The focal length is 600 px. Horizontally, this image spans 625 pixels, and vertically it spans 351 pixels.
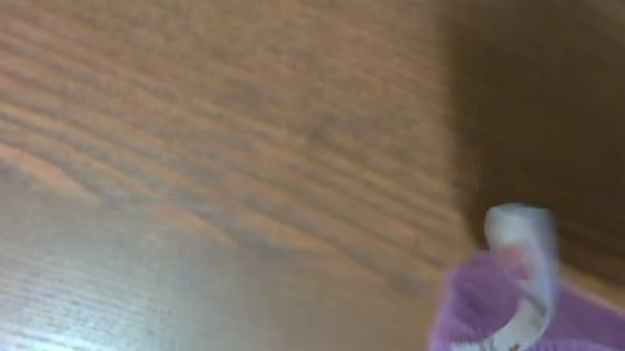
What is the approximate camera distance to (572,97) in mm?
352

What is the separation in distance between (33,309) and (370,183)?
18.5 centimetres

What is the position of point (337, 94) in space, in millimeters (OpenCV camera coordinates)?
(15, -47, 343)

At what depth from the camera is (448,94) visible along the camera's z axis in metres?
0.347

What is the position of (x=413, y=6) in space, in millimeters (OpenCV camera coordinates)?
(61, -101, 347)

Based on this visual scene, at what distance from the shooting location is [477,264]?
1.134 ft

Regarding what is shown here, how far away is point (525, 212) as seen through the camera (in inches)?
13.69

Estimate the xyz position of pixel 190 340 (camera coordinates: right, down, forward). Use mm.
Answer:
(-63, 89, 335)

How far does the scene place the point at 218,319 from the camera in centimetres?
33.6

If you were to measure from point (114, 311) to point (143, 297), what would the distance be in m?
0.016

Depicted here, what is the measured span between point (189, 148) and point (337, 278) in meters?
0.108

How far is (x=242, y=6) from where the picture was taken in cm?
34.1

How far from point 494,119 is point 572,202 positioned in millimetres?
73

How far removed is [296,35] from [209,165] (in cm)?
8.7

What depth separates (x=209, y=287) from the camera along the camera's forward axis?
336 mm

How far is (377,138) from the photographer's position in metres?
0.344

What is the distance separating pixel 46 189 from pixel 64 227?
0.022 metres

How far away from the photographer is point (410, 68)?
0.346 meters
